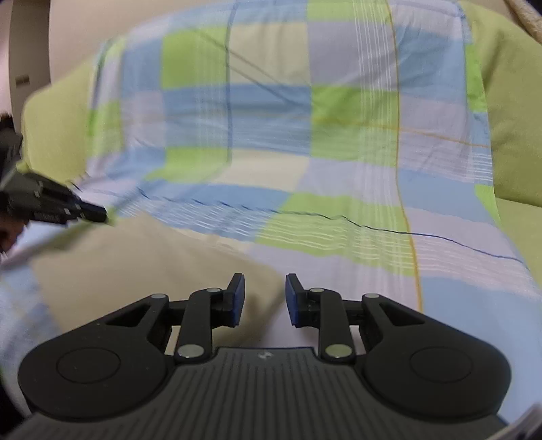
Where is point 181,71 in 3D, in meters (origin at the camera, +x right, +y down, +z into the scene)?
(-0.192, -0.338, 0.490)

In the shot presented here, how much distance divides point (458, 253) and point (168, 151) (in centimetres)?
61.2

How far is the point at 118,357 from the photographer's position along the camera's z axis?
0.157 ft

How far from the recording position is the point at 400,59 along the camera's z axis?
35.6 centimetres

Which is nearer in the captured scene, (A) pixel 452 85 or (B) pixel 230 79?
(A) pixel 452 85

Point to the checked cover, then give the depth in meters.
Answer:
[305, 135], 0.477 meters

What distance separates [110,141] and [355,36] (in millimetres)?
669

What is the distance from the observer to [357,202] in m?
0.327

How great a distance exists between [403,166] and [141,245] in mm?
450

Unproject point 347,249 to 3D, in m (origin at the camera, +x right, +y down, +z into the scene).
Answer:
(0.081, 0.031, 0.236)

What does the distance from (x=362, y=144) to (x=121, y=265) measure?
17.42 inches

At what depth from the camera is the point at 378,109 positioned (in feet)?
1.348

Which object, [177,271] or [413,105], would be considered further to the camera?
[413,105]

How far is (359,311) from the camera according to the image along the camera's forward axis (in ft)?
0.280

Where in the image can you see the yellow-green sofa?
(515, 118)

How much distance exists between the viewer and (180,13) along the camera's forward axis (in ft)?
1.508

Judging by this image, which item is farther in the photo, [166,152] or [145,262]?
[166,152]

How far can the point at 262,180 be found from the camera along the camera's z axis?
0.432m

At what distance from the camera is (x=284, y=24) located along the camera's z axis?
15.83 inches
